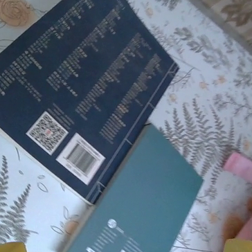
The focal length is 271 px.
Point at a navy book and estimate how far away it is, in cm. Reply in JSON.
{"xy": [67, 91], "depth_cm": 22.2}
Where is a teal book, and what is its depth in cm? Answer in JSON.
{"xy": [136, 230], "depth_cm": 23.7}
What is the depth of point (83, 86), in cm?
23.2
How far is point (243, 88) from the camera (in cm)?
38.6
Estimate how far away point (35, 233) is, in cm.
20.5
